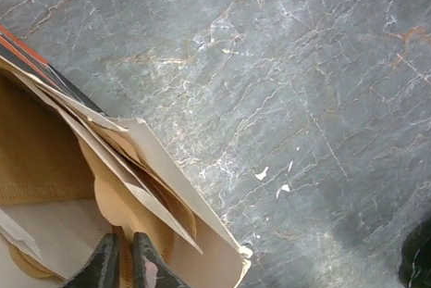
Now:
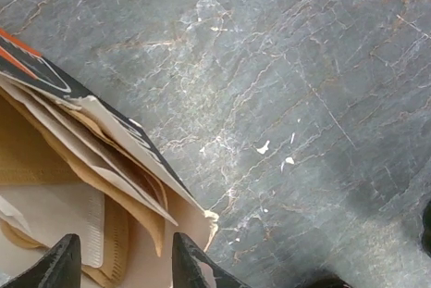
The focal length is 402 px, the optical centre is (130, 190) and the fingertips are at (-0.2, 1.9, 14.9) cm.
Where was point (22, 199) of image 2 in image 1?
[31, 220]
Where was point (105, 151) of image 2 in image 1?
[136, 173]
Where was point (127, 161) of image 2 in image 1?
[155, 188]
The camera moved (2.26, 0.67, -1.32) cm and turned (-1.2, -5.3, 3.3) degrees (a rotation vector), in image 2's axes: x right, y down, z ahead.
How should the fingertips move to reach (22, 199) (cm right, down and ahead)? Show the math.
In image 1: (31, 220)
Lens distortion: small
With the camera's turn undone = (31, 220) rotated by (1.2, 5.3, -3.3) degrees = (71, 216)
Parallax in x = 71 - 22 = 49 px
Pixels from centre = 71 - 130 = -59 px
Depth = (focal length * move right - pixels from centre * move ahead) / parallax = (402 * 2.26 - (-59) * (-1.32)) / 49 = (908.52 - 77.88) / 49 = 830.64 / 49 = 17.0 cm
Right of the camera = (x - centre x) * depth / focal length = (22 - 130) * 17.0 / 402 = -4.6 cm
Down from the camera = (y - centre y) * depth / focal length = (199 - 190) * 17.0 / 402 = 0.4 cm
Offset = (right, down, depth) - fingertips = (-4.6, 0.4, 17.0) - (-0.2, 1.9, 14.9) = (-4.4, -1.5, 2.1) cm
Between the fingers? no
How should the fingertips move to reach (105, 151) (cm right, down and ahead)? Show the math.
In image 1: (136, 173)
Lens distortion: small
With the camera's turn undone = (136, 173) rotated by (1.2, 5.3, -3.3) degrees = (172, 163)
Parallax in x = 172 - 105 = 67 px
Pixels from centre = 172 - 130 = 42 px
Depth = (focal length * move right - pixels from centre * move ahead) / parallax = (402 * 2.26 - 42 * (-1.32)) / 67 = (908.52 - (-55.44)) / 67 = 963.96 / 67 = 14.4 cm
Right of the camera = (x - centre x) * depth / focal length = (105 - 130) * 14.4 / 402 = -0.9 cm
Down from the camera = (y - centre y) * depth / focal length = (151 - 190) * 14.4 / 402 = -1.4 cm
Offset = (right, down, depth) - fingertips = (-0.9, -1.4, 14.4) - (-0.2, 1.9, 14.9) = (-0.7, -3.3, -0.5) cm
Between the fingers? no
